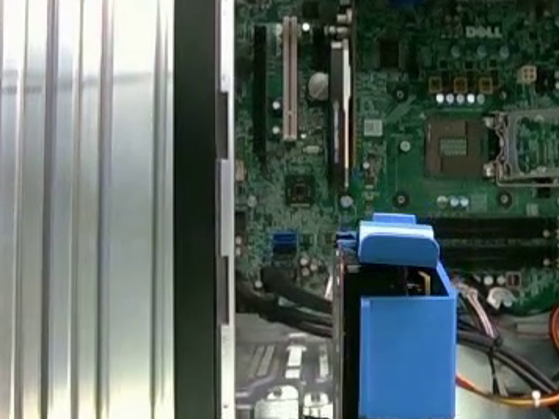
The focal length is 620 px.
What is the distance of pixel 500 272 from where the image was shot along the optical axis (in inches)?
16.77

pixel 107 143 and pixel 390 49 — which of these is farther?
pixel 107 143

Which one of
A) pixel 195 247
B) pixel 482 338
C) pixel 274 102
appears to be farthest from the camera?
pixel 274 102

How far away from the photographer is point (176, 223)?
287 millimetres

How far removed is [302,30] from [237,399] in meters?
0.255

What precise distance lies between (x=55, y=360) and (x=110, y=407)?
0.052m

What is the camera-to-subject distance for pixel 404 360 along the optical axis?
12.2 cm

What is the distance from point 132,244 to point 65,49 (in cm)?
15.0

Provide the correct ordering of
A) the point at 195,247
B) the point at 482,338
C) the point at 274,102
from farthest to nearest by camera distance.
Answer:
the point at 274,102, the point at 482,338, the point at 195,247

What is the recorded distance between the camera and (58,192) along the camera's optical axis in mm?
467

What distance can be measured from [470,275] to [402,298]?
31.5 cm

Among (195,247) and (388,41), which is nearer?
(195,247)

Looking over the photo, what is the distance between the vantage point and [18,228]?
18.46 inches

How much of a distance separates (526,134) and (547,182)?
38 mm

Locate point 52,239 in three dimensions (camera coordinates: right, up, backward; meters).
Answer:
(-0.162, -0.021, -0.467)

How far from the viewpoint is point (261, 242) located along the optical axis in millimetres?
439

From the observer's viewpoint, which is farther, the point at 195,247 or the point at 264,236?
the point at 264,236

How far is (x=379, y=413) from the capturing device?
123 mm

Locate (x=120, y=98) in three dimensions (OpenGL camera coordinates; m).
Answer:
(-0.114, 0.081, -0.462)

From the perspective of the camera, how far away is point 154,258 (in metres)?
0.459

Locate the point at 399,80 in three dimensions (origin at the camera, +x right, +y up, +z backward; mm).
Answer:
(86, 92, -436)

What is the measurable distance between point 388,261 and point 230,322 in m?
0.178

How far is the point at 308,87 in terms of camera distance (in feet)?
1.430
